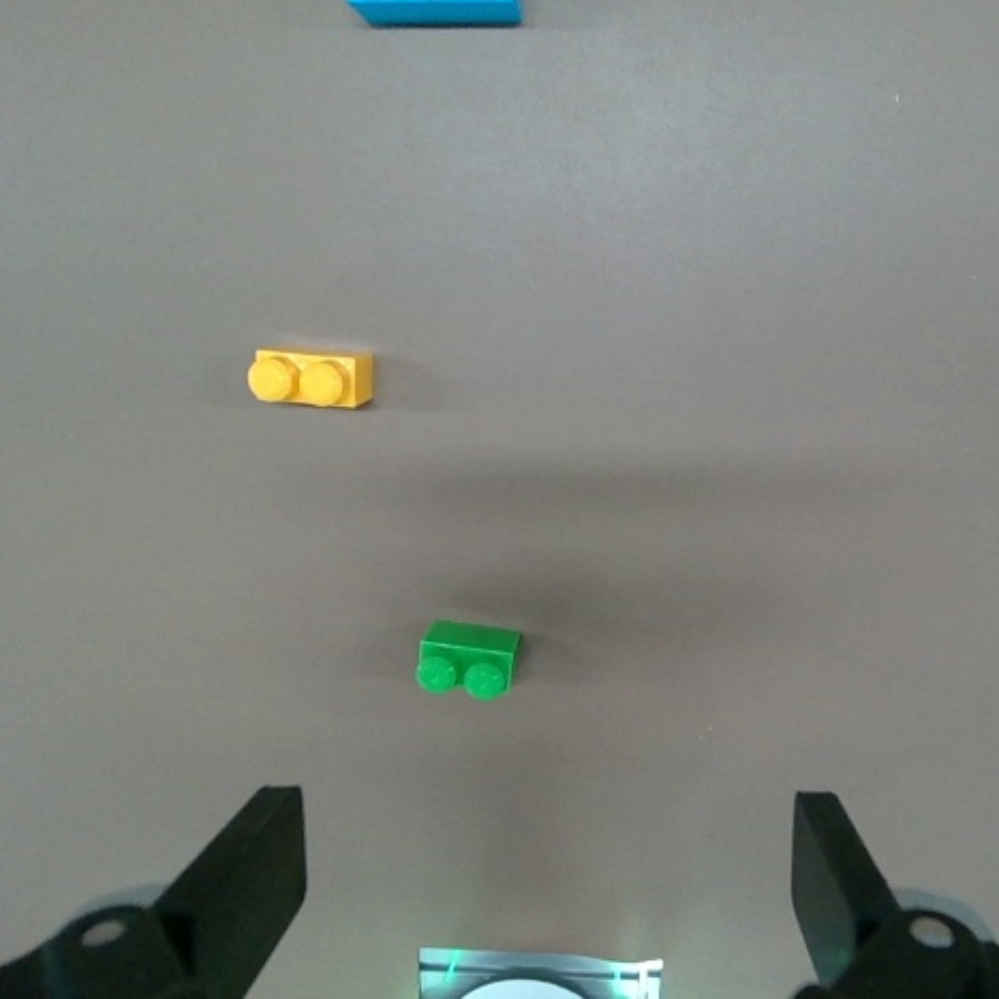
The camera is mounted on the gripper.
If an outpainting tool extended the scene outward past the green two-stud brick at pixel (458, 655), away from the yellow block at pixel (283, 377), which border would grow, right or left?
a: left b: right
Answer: b: right
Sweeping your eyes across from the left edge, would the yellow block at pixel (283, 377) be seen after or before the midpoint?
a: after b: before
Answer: b: before
